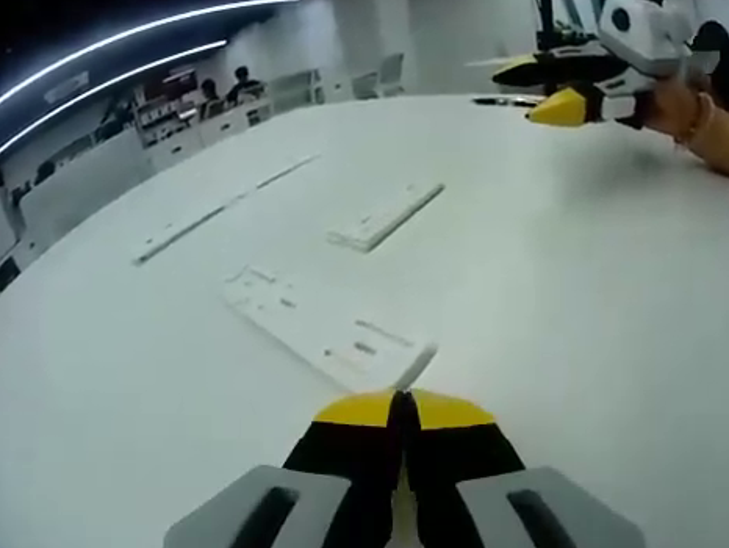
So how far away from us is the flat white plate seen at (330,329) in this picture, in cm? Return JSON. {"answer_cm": 17}
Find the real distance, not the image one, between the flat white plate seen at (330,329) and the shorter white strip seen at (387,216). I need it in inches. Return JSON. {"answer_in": 4}
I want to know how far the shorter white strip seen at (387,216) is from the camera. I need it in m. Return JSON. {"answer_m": 0.25}
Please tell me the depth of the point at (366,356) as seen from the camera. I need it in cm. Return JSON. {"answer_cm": 15}
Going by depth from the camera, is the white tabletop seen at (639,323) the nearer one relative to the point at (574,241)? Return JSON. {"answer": true}
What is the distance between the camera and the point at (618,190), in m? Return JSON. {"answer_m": 0.22}
